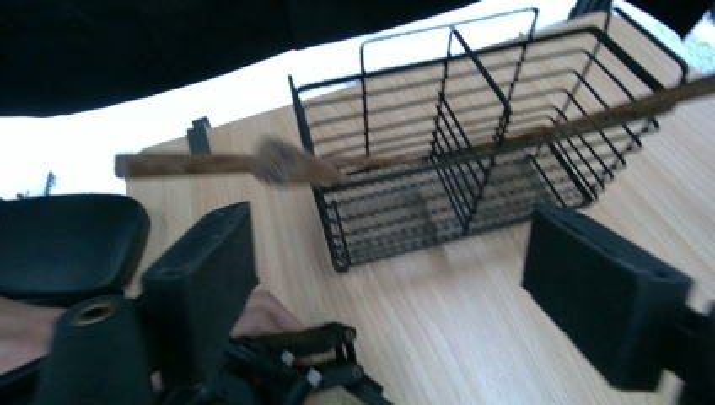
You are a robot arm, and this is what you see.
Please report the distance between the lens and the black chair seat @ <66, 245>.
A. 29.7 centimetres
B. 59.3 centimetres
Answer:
A
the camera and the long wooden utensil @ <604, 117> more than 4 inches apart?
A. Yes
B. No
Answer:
A
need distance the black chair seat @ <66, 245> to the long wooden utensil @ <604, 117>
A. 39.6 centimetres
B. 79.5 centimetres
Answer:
A
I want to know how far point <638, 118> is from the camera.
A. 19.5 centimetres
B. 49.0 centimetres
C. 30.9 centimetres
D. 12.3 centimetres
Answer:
A
